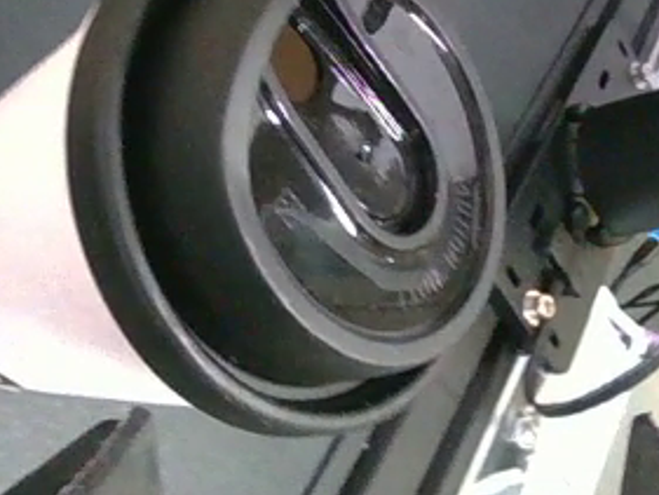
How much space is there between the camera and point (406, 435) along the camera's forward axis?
329 millimetres

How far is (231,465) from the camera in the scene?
0.276 m

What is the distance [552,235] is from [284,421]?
0.897 feet

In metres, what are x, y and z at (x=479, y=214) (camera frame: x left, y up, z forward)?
(-0.028, 0.006, 0.168)

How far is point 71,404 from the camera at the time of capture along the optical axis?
0.244 meters

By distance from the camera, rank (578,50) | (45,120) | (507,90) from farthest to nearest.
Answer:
(578,50) → (507,90) → (45,120)

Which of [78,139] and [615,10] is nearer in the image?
[78,139]

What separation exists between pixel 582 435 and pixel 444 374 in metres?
0.093

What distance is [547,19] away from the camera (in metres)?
0.449

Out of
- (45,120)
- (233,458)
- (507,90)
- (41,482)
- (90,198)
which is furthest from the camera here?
(507,90)

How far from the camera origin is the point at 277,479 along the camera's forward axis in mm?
287

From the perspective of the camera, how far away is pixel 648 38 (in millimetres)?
523

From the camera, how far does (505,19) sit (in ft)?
1.380

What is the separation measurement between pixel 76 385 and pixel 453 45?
0.317ft

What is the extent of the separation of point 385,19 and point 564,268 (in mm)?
260

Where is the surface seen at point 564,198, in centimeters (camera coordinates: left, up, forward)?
(-10.5, 2.2, 40.5)

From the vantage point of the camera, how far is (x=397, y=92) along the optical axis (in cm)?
15.7

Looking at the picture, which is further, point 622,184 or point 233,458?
point 622,184

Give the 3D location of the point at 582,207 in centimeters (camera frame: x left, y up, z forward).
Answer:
(-11.3, 1.8, 40.5)

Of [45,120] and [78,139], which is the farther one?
[45,120]

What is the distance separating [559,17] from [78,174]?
376mm

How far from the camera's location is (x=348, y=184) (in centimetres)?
14.7
